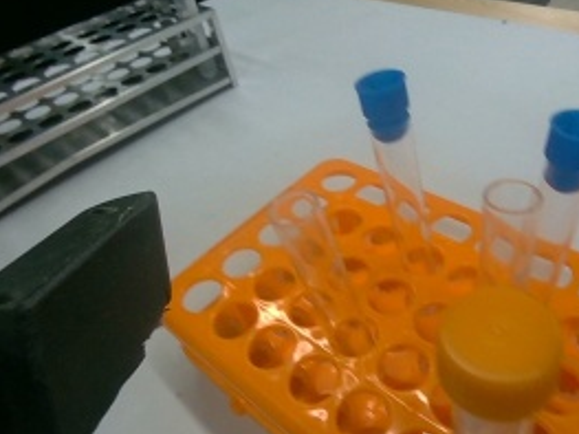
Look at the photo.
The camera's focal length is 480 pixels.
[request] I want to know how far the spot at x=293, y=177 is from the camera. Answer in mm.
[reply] Approx. 339 millimetres
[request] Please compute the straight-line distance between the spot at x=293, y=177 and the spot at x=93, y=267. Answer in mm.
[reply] Approx. 271 millimetres
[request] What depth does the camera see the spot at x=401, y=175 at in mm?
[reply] Approx. 164 millimetres
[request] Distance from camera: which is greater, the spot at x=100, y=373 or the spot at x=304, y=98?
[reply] The spot at x=304, y=98
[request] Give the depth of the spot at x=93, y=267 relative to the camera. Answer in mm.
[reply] Approx. 72 millimetres
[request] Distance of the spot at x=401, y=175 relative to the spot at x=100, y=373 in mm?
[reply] Approx. 118 millimetres
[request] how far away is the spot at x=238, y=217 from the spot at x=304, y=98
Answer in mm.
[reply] Approx. 151 millimetres
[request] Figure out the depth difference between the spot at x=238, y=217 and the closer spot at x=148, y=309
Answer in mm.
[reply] Approx. 234 millimetres
